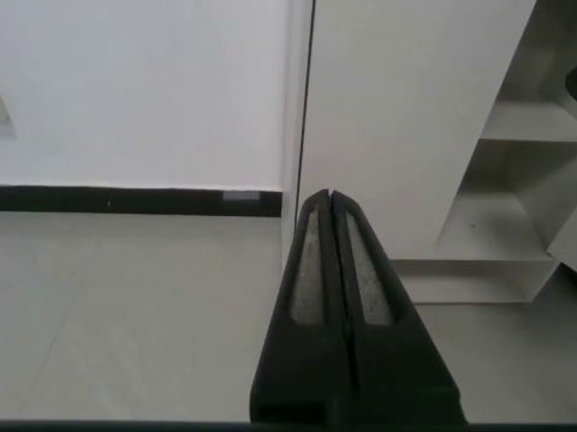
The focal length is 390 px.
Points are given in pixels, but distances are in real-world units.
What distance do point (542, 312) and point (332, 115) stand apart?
0.53 m

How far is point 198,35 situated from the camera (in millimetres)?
566

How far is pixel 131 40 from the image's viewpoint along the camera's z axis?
566 millimetres

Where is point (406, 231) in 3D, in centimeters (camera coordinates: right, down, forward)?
(15.9, 2.0, 52.3)

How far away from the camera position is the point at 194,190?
708 millimetres

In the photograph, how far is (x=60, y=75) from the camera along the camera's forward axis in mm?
589

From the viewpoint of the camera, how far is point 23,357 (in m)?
0.53

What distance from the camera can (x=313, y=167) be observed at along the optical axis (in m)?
0.45

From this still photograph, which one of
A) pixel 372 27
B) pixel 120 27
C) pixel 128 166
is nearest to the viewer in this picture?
pixel 372 27

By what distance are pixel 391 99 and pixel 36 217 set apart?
643 mm

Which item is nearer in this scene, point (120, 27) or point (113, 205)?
point (120, 27)

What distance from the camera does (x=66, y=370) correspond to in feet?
1.72

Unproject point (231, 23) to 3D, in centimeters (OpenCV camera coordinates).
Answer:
(-8.0, -27.3, 55.9)

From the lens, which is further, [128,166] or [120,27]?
[128,166]

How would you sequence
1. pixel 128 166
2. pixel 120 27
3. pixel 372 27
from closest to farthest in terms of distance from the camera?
pixel 372 27 < pixel 120 27 < pixel 128 166

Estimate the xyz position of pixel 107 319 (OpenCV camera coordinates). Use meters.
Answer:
(-0.265, 0.153, 0.580)

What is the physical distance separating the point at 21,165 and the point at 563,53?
87.3 centimetres

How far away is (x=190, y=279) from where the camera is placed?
63.9 centimetres

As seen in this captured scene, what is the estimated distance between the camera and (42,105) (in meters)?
0.61

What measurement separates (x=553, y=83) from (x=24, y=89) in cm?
79.7

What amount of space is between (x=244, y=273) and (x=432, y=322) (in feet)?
1.04

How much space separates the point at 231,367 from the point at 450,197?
0.37 metres

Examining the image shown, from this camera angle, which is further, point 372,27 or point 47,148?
point 47,148
